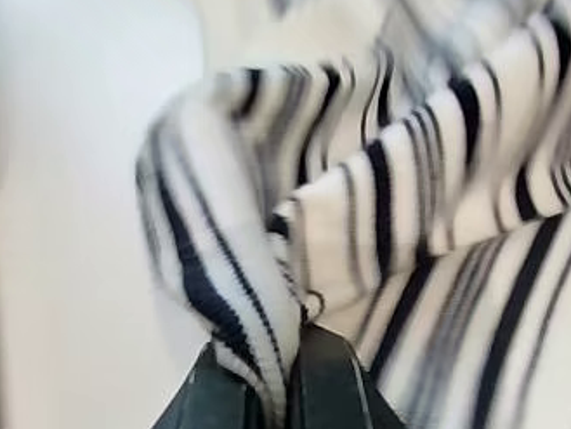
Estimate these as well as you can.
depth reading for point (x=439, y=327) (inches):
4
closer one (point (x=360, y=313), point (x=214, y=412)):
point (x=214, y=412)
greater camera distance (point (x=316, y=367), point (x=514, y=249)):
point (x=514, y=249)
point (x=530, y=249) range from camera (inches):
4
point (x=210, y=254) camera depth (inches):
3
